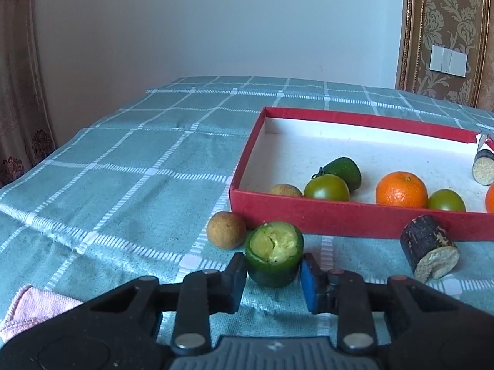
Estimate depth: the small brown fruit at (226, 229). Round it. 19 cm
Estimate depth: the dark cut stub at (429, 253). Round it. 16 cm
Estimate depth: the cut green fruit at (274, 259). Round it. 14 cm
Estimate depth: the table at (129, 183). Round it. 26 cm
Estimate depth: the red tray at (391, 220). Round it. 19 cm
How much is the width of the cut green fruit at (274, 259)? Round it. 3 cm
